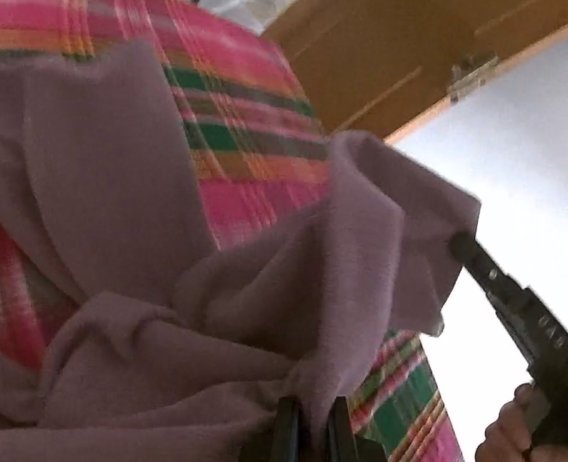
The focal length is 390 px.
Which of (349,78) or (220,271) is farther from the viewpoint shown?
(349,78)

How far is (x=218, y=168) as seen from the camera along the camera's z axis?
0.975ft

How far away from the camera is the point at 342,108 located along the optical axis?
120.3 centimetres

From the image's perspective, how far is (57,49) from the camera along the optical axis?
239 mm

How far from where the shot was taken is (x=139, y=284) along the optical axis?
175mm

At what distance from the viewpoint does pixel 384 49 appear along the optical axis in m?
1.131

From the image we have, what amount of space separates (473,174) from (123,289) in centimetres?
124.6

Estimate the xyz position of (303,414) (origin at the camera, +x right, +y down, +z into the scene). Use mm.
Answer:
(6, 56, 109)

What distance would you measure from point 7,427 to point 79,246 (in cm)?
8.8

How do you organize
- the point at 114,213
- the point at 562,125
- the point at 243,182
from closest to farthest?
the point at 114,213 < the point at 243,182 < the point at 562,125

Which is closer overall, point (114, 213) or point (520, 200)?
point (114, 213)

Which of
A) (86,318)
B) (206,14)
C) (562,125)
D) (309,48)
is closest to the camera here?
(86,318)

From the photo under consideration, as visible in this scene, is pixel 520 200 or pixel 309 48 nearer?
pixel 520 200

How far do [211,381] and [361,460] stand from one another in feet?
0.279

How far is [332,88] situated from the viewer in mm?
1268

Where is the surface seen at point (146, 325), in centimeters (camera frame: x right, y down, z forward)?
(-6.1, 3.9, 15.8)

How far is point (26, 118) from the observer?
0.537 feet

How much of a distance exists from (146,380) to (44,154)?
12.0 centimetres

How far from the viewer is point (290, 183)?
359mm

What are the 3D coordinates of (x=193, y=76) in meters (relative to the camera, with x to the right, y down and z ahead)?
(-0.088, -0.152, 0.346)

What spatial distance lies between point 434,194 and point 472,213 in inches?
1.27

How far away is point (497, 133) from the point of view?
1.117 meters

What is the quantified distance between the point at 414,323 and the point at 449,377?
1.114 metres
